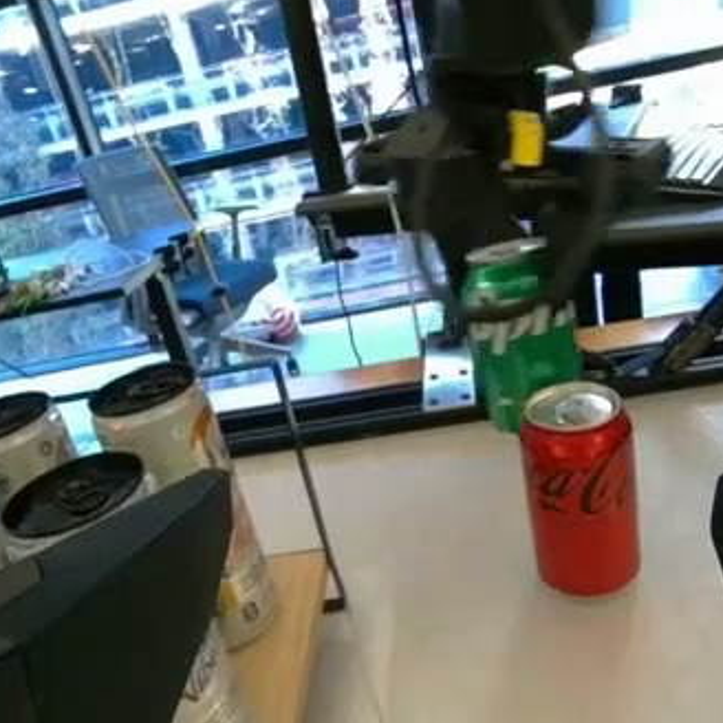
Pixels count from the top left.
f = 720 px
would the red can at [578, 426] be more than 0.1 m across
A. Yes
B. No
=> B
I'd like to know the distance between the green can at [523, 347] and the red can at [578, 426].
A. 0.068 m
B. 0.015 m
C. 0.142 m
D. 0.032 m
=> A
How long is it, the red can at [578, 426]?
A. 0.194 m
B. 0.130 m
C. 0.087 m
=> B
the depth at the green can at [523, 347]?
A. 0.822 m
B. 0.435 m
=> B
